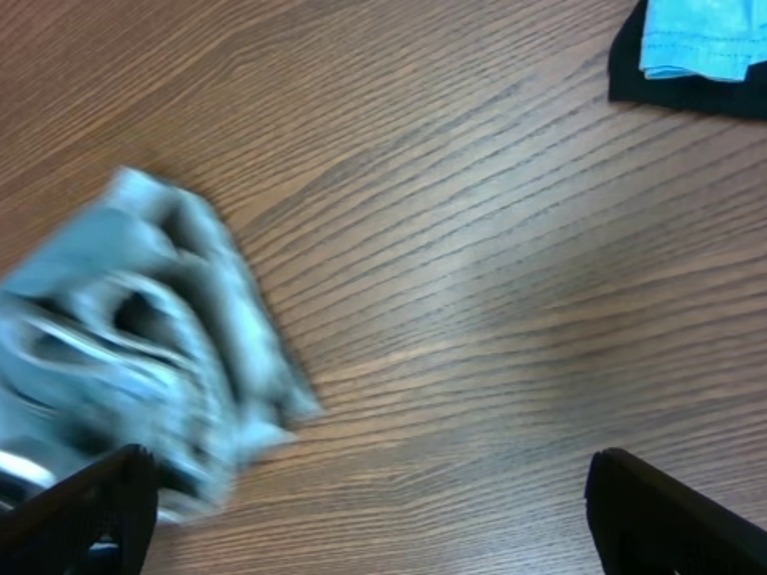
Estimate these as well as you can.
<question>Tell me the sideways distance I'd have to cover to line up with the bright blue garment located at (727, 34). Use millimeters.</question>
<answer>right by 156 millimeters</answer>
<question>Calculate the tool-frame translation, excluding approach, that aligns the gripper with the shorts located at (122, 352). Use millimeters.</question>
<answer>left by 158 millimeters, then down by 102 millimeters</answer>
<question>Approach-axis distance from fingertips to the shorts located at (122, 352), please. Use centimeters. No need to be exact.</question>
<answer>around 21 centimeters</answer>
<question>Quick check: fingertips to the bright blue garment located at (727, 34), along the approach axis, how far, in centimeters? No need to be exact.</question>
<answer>around 18 centimeters</answer>
